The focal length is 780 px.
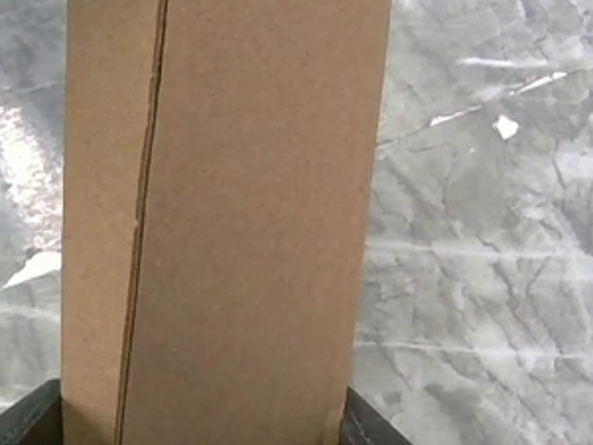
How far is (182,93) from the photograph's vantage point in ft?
0.379

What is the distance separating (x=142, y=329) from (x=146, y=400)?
11 mm

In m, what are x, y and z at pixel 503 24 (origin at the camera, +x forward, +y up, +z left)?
(0.231, 0.055, -0.058)

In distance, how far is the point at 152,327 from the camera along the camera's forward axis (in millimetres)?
116

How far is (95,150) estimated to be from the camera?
0.398ft

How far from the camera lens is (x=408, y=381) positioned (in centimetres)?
22.7

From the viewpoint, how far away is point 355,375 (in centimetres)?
22.7

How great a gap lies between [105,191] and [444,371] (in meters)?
0.138

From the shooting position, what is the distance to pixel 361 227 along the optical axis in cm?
12.7

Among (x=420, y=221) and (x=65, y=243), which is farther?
(x=420, y=221)

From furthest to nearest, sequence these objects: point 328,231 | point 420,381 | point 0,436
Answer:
point 420,381, point 328,231, point 0,436

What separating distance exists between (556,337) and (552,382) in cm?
1.3

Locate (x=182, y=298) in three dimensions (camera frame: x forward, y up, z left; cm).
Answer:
(11.7, -1.2, 1.8)

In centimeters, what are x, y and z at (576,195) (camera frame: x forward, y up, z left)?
(23.0, 0.7, -7.9)

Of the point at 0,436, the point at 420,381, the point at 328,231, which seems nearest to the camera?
the point at 0,436

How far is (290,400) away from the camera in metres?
0.123

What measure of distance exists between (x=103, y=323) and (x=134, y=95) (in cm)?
3.6

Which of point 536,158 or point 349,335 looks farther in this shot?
point 536,158

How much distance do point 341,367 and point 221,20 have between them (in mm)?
57

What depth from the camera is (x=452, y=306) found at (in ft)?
0.749

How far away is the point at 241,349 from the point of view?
4.73 inches
